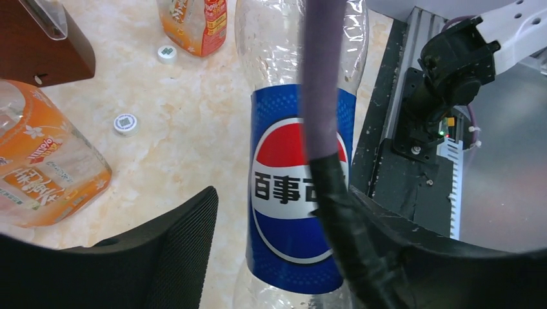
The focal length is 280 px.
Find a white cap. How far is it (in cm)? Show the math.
Position in the image: (126, 122)
Endpoints: (122, 114), (130, 136)
Size in pixels = sqrt((130 - 122)^2 + (136 - 114)^2) = 23 px
True size ≈ 3.2 cm
Depth = focal length * true size / size in pixels = 280 * 3.2 / 23 = 39.0 cm
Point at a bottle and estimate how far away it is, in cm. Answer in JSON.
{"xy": [289, 278], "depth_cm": 9.7}
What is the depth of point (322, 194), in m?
0.093
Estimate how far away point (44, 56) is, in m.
0.355
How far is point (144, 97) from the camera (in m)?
0.405
